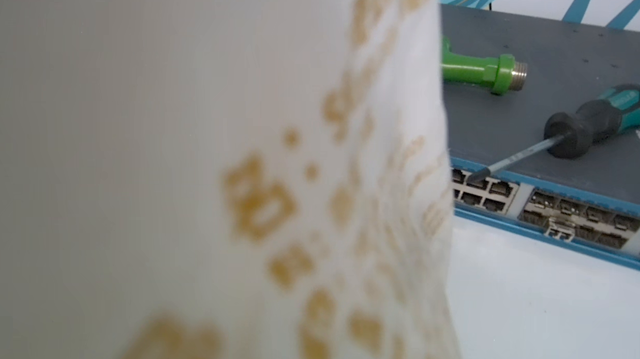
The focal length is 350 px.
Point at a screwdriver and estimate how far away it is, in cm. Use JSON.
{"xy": [625, 105], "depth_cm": 21.7}
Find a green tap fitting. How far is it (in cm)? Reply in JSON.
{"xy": [498, 73], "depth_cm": 26.1}
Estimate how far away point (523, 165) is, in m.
0.214
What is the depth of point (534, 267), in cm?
21.4
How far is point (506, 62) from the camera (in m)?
0.260
